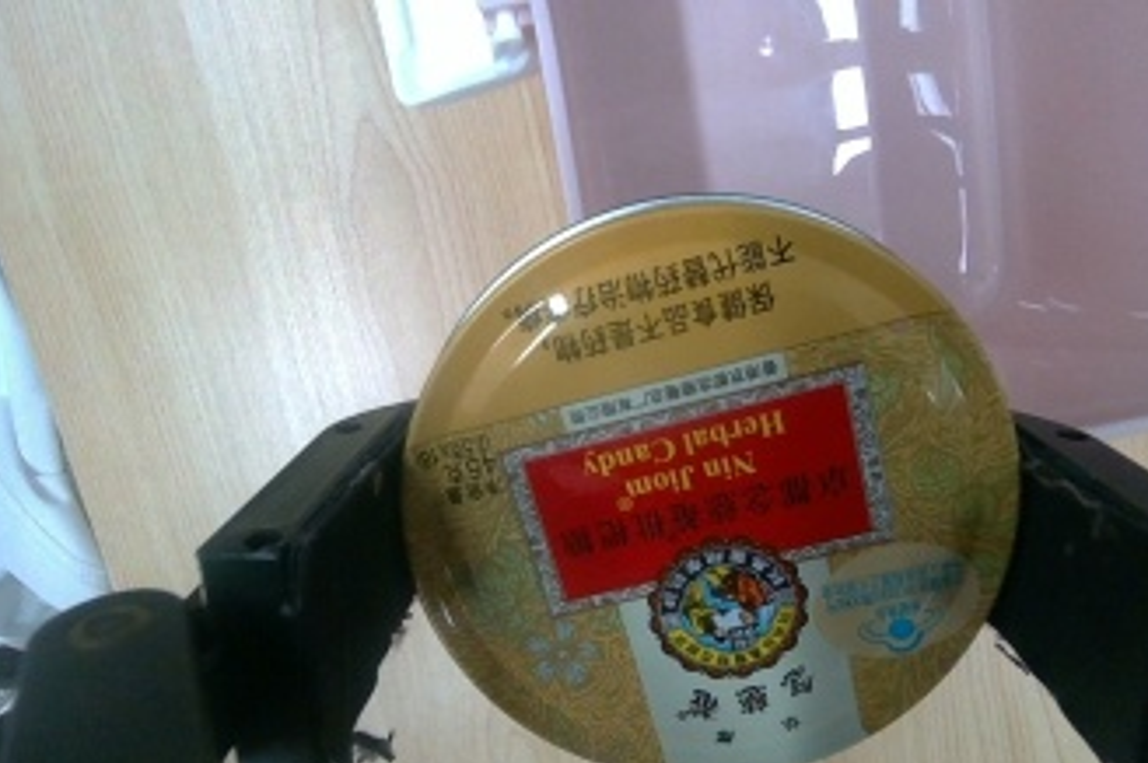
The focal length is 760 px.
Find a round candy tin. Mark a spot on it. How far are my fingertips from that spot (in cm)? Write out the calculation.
Where the fingertips would meet: at (678, 463), depth ~ 11.2 cm
Round candy tin: at (708, 481), depth ~ 8.1 cm
Forward = object depth - fingertip depth = 8.1 - 11.2 = -3.1 cm
Right of the fingertips ~ 0.1 cm
Down from the fingertips ~ 0.0 cm
Straight-line distance = sqrt(forward**2 + right**2 + down**2) = sqrt((-3.1)**2 + 0.1**2 + 0.0**2) = 3.1 cm
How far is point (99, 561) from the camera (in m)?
0.301
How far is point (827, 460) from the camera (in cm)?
8.0
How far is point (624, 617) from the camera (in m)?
0.085
